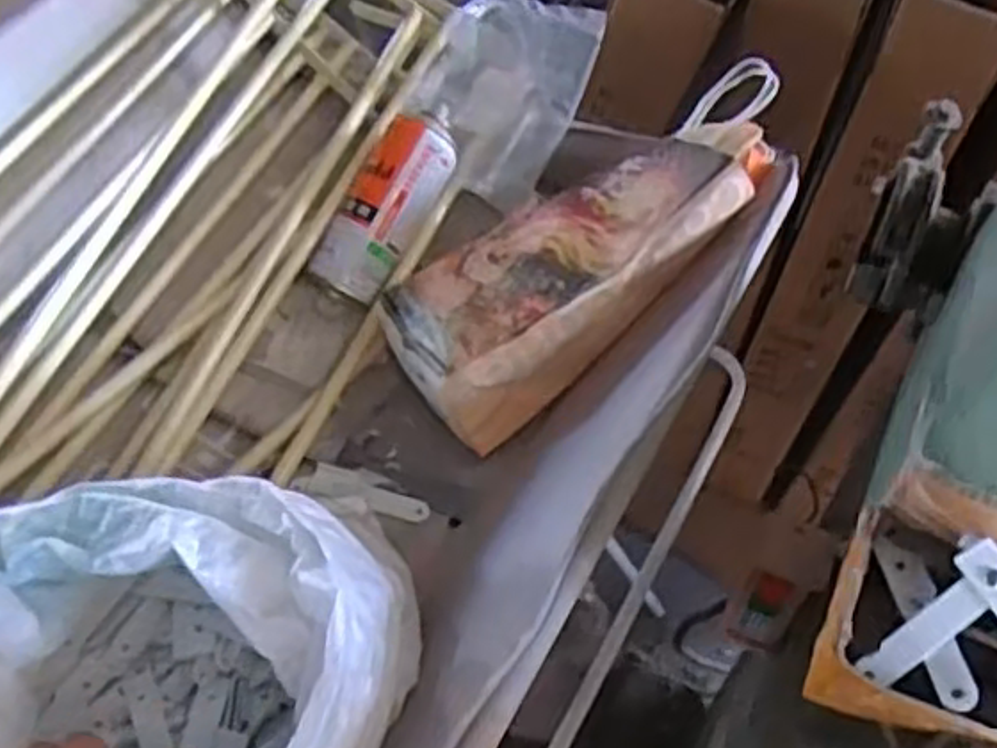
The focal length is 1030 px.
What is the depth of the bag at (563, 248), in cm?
79.8
